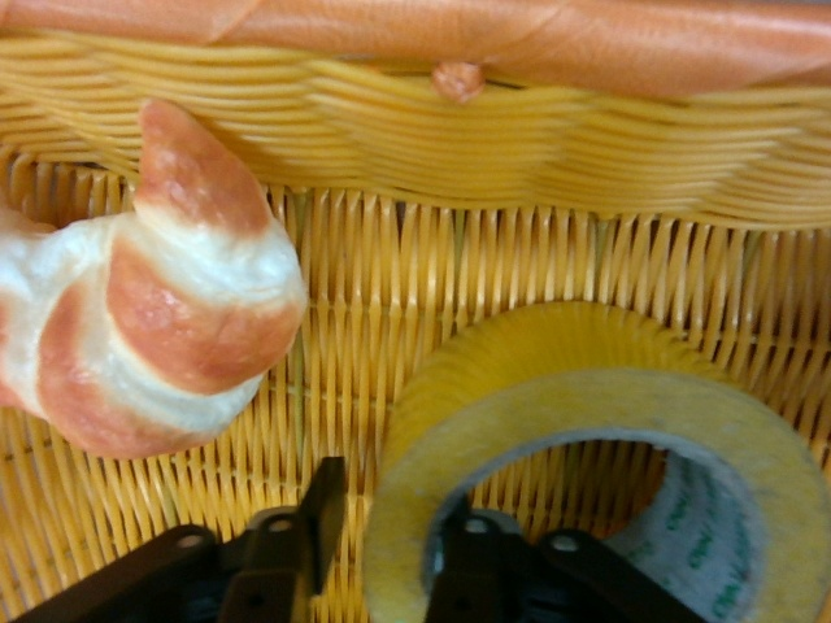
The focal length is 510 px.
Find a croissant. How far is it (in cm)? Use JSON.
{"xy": [148, 318], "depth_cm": 10.7}
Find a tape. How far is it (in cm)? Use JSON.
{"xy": [734, 531], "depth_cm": 13.4}
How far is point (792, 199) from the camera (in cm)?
12.2
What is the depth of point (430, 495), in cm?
12.0
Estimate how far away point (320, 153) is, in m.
0.122
